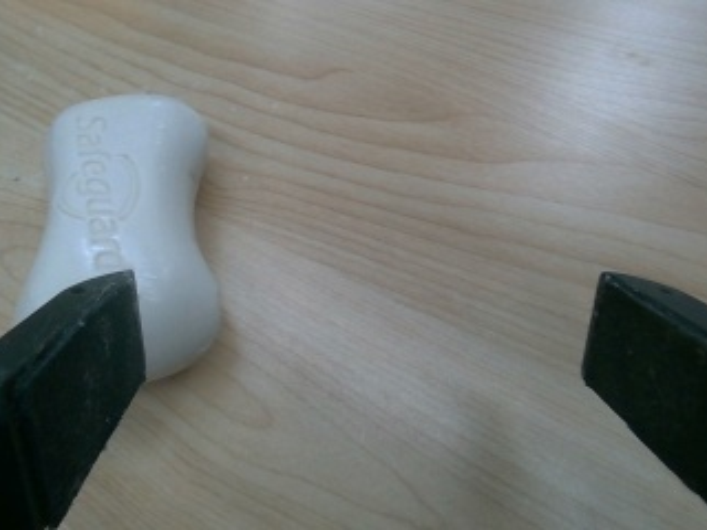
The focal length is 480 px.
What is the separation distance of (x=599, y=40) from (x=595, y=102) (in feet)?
0.131

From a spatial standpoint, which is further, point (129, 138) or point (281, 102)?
point (281, 102)

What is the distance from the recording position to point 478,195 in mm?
163

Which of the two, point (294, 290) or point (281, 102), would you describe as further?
point (281, 102)

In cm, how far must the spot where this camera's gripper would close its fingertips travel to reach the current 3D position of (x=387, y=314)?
2.9

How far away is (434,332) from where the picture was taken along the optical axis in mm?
137

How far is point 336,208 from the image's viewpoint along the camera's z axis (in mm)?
159

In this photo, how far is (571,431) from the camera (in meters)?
0.125

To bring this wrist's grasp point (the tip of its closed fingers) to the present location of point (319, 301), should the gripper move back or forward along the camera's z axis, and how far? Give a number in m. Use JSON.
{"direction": "forward", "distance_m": 0.029}

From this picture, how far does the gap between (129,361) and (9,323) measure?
7.9 cm

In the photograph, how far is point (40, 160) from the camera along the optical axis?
16.7 centimetres

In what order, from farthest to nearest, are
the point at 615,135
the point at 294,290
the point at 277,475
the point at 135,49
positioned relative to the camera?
the point at 135,49 → the point at 615,135 → the point at 294,290 → the point at 277,475

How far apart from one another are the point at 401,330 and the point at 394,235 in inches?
1.28

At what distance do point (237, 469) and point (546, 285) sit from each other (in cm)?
10.1

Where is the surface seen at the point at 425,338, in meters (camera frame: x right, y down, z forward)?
(0.020, 0.021, 0.136)

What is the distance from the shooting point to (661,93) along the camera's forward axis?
0.190 metres

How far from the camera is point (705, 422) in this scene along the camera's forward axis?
0.234ft

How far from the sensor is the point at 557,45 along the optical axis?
20.4 centimetres

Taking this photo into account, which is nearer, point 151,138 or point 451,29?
point 151,138

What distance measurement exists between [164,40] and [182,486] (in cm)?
18.0

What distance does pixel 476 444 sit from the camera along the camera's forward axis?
12.2 cm

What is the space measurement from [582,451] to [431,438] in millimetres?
37

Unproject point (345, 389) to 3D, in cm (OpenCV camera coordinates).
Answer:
(-0.2, 3.3, 12.8)

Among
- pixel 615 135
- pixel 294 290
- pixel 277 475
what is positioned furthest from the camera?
pixel 615 135

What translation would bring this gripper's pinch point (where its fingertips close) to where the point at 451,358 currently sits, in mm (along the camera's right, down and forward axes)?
(25, 19, 21)

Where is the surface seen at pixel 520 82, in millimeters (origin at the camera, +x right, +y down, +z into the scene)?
(65, -71, 192)

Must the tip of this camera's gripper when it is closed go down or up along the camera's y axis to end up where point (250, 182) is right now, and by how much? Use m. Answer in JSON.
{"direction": "up", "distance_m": 0.035}
